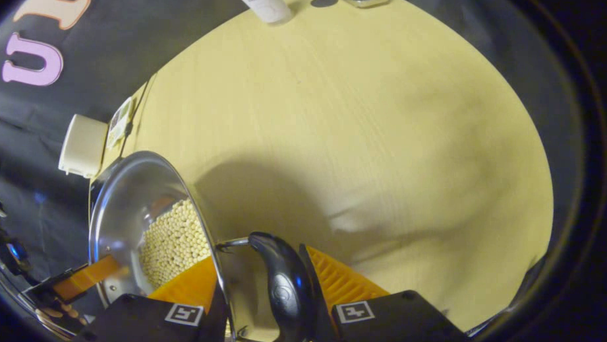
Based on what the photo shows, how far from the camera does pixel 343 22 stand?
0.811ft

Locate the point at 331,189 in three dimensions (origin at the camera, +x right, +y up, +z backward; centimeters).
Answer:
(2.8, -2.1, -20.5)

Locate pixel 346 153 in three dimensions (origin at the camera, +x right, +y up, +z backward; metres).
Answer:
(0.044, 0.019, -0.208)

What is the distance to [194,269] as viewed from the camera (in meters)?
0.10

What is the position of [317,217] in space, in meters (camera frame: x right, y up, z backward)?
(0.015, -0.051, -0.203)

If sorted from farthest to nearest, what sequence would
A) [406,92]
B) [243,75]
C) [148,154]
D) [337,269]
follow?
[243,75], [406,92], [148,154], [337,269]

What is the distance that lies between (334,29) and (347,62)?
0.290ft

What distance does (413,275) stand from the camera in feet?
0.51

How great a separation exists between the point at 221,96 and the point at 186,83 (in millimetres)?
147

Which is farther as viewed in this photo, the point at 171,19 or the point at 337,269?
the point at 171,19

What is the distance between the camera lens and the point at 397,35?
0.21 metres

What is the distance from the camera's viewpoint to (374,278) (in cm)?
16.8

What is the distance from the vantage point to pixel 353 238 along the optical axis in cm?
18.6

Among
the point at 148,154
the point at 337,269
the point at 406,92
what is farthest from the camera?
the point at 406,92

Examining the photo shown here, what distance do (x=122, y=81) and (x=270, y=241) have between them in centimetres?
69.8

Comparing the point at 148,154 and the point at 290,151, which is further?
the point at 290,151

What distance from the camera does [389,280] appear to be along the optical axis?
0.16m

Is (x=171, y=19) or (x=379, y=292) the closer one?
(x=379, y=292)

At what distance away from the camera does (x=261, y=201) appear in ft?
0.76

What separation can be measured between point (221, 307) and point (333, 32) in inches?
14.21

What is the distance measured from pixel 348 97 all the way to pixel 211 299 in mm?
235

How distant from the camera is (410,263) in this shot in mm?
160

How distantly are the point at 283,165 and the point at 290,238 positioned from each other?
89 millimetres
